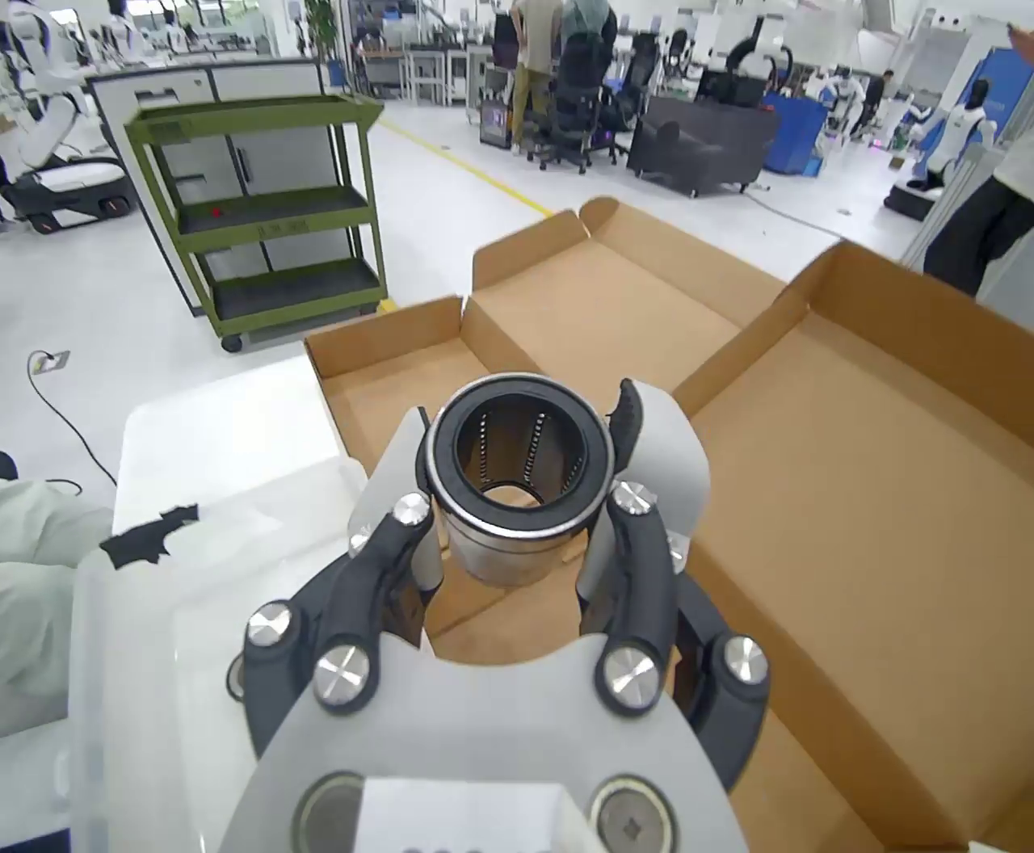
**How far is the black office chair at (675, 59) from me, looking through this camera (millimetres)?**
2995 millimeters

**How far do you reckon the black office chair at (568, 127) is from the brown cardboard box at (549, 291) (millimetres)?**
3243 millimeters

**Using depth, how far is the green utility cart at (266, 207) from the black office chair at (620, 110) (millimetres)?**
3180 millimeters

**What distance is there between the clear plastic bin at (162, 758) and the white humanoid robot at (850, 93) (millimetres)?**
6010 millimeters

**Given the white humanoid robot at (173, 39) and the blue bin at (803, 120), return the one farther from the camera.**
the white humanoid robot

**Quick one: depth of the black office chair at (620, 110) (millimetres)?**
3154 millimeters

